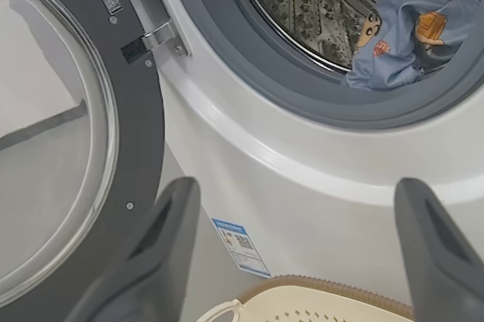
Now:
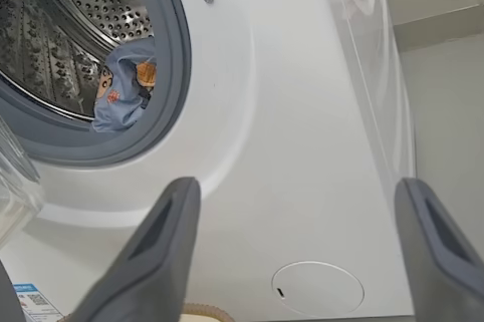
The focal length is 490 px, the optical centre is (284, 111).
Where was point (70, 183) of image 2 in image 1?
[307, 137]
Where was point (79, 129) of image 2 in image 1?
[328, 80]
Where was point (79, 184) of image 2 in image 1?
[322, 140]
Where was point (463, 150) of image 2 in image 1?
out of view
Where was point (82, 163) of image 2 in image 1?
[332, 118]
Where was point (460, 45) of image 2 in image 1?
out of view
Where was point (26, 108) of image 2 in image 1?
[279, 46]
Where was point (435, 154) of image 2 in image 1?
out of view
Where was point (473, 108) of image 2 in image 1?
out of view
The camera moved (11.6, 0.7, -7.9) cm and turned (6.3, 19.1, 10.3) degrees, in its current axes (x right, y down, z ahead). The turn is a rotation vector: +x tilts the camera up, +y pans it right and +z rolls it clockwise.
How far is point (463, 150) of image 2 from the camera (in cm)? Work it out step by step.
In image 1: out of view, so can't triangulate
Estimated depth: about 74.2 cm
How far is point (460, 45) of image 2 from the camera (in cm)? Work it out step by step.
In image 1: out of view, so can't triangulate
Estimated depth: about 104.2 cm
